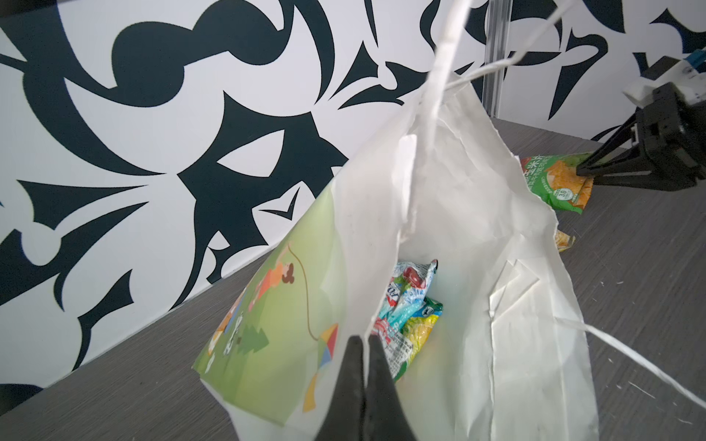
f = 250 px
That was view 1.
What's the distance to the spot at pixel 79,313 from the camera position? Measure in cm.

From where the picture was taken, the spot at pixel 79,313 is about 37.2cm away.

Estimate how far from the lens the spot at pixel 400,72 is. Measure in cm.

Looking through the camera, the spot at pixel 400,72 is about 50.7cm away.

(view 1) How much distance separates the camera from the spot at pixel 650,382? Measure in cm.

The camera sees the spot at pixel 650,382 at a depth of 22.0cm.

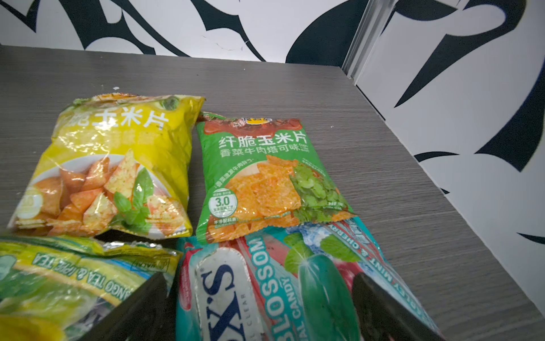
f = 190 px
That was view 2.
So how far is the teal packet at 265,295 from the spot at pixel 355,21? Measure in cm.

The direct distance between the teal packet at 265,295 and the spot at pixel 355,21 works out to 48.8cm.

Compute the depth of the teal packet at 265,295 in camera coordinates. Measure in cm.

The distance from the camera to the teal packet at 265,295 is 11.1cm.

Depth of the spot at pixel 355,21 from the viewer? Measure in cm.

Along the camera's viewing axis, the spot at pixel 355,21 is 38.9cm out.

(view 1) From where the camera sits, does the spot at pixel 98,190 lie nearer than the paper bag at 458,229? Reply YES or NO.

NO

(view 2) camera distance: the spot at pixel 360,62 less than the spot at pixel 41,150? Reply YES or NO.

NO

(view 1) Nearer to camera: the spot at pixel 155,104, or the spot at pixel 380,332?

In the comparison between the spot at pixel 155,104 and the spot at pixel 380,332, the closer to the camera is the spot at pixel 380,332.

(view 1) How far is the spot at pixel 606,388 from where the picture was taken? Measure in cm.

From the lens, the spot at pixel 606,388 is about 22.3cm away.

